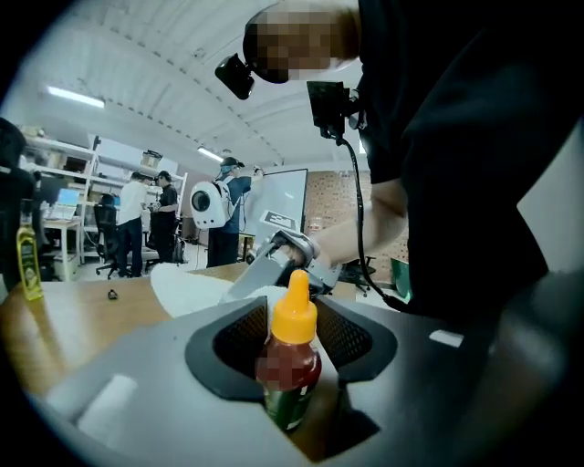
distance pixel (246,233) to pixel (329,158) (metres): 2.8
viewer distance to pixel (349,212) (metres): 2.9
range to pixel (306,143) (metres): 2.9
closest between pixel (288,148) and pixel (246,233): pixel (246,233)
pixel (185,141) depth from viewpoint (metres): 2.5
